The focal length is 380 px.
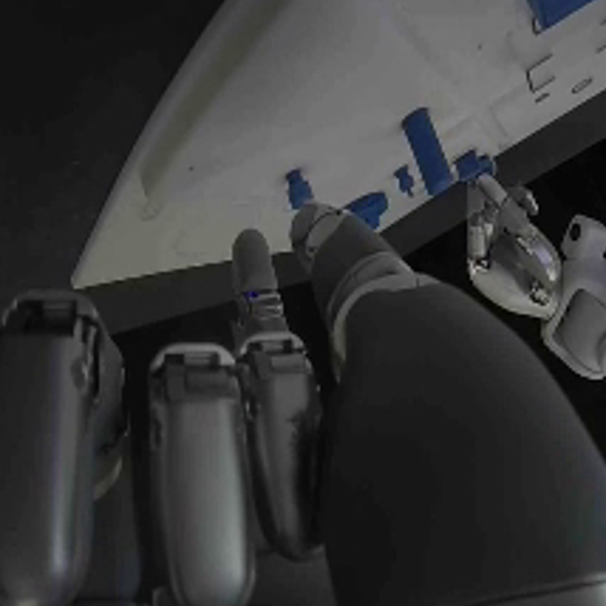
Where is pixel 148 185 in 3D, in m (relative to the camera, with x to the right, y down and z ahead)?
(-0.067, -0.041, 0.155)

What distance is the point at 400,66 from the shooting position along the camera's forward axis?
0.15 meters

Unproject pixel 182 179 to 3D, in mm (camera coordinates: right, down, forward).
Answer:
(-52, -43, 158)

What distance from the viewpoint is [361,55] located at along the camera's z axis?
0.13m

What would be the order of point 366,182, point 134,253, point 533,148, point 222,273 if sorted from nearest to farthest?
point 134,253, point 366,182, point 222,273, point 533,148

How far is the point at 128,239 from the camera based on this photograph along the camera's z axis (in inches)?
8.42

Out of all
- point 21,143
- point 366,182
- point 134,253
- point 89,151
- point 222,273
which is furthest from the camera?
point 222,273

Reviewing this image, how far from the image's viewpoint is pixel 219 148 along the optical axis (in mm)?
152

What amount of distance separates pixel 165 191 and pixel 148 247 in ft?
0.29

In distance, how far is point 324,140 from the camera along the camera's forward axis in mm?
184

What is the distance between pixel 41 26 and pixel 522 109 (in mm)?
320

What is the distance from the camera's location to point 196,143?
140mm

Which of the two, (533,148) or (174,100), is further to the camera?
(533,148)

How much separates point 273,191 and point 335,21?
4.20 inches

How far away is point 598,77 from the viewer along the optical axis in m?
0.25

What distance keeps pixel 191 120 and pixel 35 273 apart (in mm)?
145

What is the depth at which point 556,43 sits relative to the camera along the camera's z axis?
0.16 m

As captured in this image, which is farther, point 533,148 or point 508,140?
point 533,148

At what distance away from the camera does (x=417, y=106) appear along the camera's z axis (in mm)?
187

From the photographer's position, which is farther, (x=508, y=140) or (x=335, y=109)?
(x=508, y=140)

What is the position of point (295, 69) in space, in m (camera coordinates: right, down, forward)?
(-0.004, -0.067, 0.127)

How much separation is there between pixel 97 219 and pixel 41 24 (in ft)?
0.37

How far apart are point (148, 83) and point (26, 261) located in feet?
0.40
